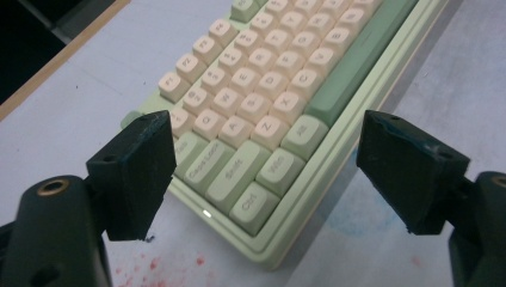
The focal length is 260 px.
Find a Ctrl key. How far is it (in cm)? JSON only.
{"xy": [257, 202], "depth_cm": 12.7}
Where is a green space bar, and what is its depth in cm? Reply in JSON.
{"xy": [331, 98], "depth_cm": 14.3}
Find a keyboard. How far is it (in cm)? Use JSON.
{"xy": [294, 63], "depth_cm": 16.3}
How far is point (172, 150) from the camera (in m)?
0.103
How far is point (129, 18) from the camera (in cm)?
34.4
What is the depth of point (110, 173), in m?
0.070
